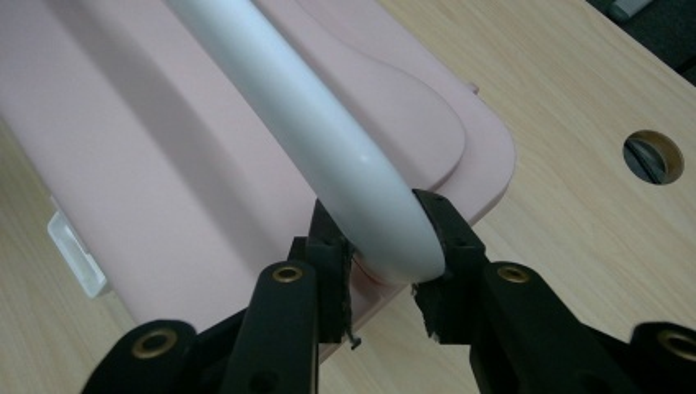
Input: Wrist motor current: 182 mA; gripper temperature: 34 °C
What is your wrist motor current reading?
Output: My wrist motor current reads 182 mA.
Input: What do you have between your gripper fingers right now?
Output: The end of a smooth, rounded white bar, possibly a handle, is between my gripper fingers.
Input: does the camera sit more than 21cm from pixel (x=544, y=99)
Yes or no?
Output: Yes.
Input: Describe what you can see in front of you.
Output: My two black gripper fingers are around the end of a thick, rounded white bar that extends over a pale pink object with a rounded corner. The pink object rests on a light wood-grain surface, and a white tab sticks out at its left side. There is a round hole in the surface on the right, and something dark is visible beyond its edge in the top right corner.
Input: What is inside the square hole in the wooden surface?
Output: The hole is round rather than square, and something dark can be seen inside it.
